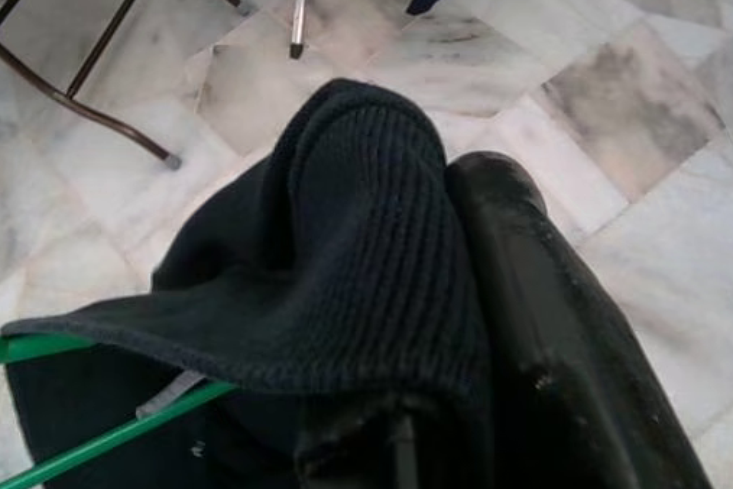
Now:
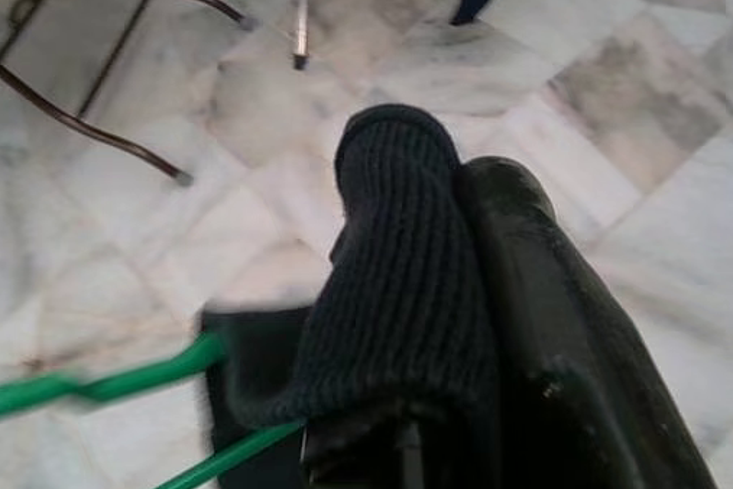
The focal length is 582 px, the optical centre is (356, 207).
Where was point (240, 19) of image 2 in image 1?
[238, 3]
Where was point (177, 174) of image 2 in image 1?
[166, 156]
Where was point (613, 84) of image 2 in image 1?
[606, 91]
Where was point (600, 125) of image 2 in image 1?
[591, 131]
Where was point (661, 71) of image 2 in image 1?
[654, 81]
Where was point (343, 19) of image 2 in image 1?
[341, 10]
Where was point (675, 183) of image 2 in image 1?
[661, 192]
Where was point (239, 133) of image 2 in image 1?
[231, 119]
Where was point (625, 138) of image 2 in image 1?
[614, 145]
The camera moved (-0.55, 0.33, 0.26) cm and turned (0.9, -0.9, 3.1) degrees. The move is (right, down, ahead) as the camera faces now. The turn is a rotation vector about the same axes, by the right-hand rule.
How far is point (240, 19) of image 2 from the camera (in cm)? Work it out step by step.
Same point in image 1: (238, 3)
Lens distortion: small
With the camera's turn undone = (238, 3) rotated by (-0.9, 0.9, -3.1) degrees = (238, 20)
Disparity in x = 238 - 240 = -2 px, too small to triangulate
Estimated depth ≈ 133.6 cm
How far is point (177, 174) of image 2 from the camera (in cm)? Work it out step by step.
Same point in image 1: (166, 156)
Lens distortion: small
With the camera's turn undone = (166, 156) rotated by (-0.9, 0.9, -3.1) degrees = (174, 175)
Disparity in x = 174 - 177 = -3 px, too small to triangulate
Estimated depth ≈ 109.3 cm
